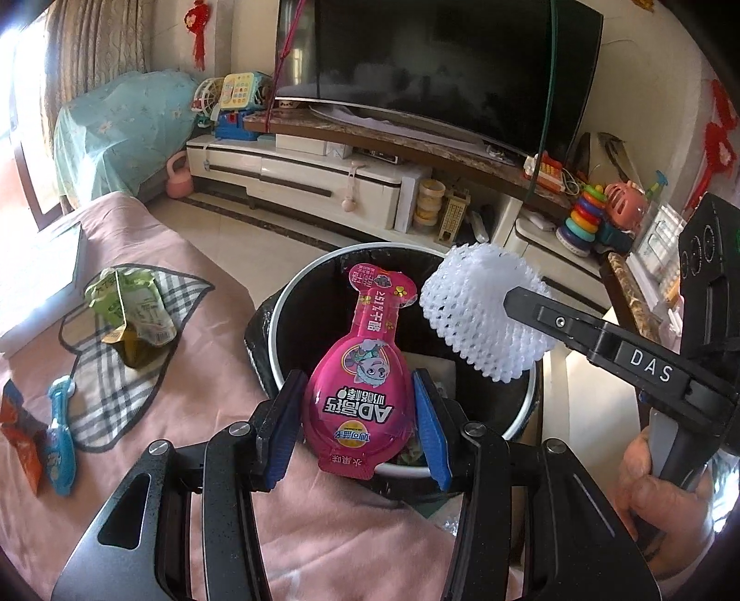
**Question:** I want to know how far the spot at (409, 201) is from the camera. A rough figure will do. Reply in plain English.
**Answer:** In camera coordinates, the spot at (409, 201) has a depth of 91cm.

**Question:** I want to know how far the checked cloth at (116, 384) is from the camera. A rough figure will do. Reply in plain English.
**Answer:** In camera coordinates, the checked cloth at (116, 384) has a depth of 16cm.

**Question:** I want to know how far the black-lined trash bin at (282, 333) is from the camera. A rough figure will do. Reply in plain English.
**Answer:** In camera coordinates, the black-lined trash bin at (282, 333) has a depth of 19cm.

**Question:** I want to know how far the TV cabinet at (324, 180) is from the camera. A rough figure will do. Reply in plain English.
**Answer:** In camera coordinates, the TV cabinet at (324, 180) has a depth of 97cm.

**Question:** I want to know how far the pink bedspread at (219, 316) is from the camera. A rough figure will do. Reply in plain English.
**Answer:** In camera coordinates, the pink bedspread at (219, 316) has a depth of 22cm.

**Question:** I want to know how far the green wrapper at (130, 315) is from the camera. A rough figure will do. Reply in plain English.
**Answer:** In camera coordinates, the green wrapper at (130, 315) has a depth of 17cm.

